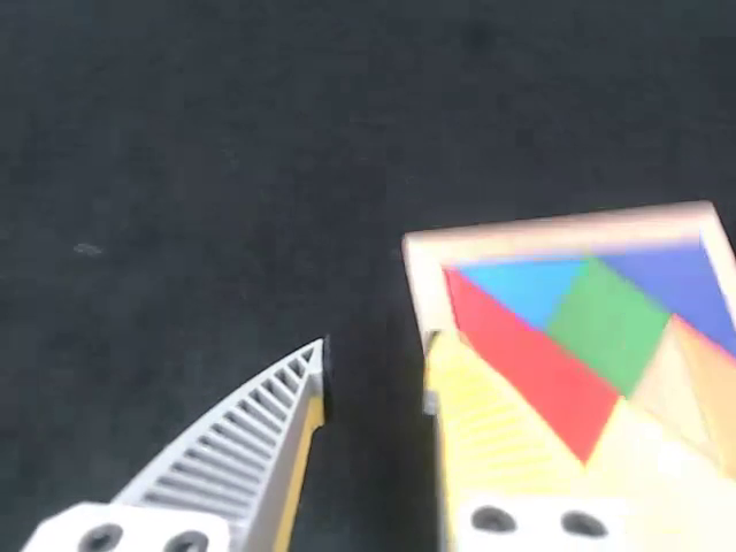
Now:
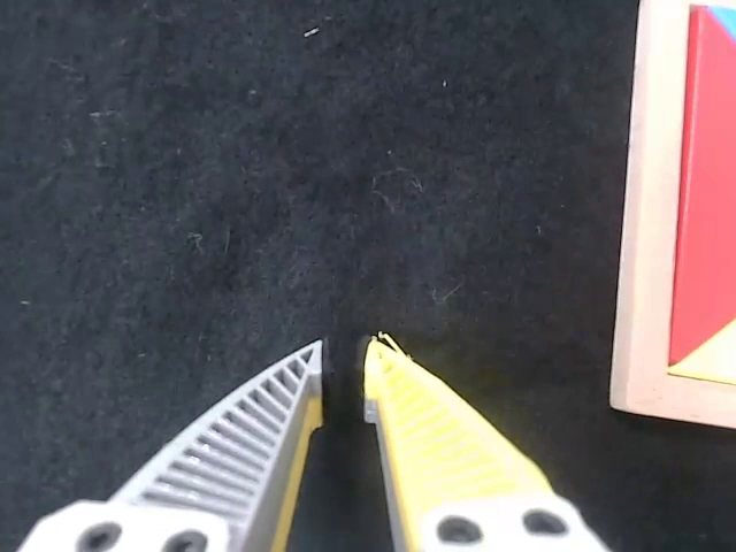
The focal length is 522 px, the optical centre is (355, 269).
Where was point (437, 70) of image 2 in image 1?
[202, 259]
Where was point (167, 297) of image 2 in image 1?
out of view
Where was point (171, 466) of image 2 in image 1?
on the gripper
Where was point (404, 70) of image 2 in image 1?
[173, 263]
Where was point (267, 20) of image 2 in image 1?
[44, 239]
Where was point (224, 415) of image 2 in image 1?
on the gripper
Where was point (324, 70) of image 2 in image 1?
[101, 274]
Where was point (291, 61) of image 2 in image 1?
[69, 271]
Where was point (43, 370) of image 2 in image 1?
out of view
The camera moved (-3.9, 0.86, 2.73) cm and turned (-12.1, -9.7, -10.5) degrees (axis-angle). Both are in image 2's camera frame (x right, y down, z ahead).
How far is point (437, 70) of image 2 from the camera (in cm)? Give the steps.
Match in image 1: (202, 259)
Lens distortion: small
Without the rotation = (202, 259) rotated by (12.1, 9.7, 10.5) degrees = (305, 129)
Shift in x = 305 - 437 = -132 px
Pixels from centre = 305 - 355 = -50 px
Depth = (focal length * move right - pixels from centre * move ahead) / shift = (522 * (-3.9) - (-50) * 2.73) / (-132) = (-2035.8 - (-136.5)) / (-132) = -1899.3 / (-132) = 14.4 cm
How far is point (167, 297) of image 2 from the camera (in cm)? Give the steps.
Match in image 1: out of view, so can't triangulate
Depth by eye ≈ 13.9 cm
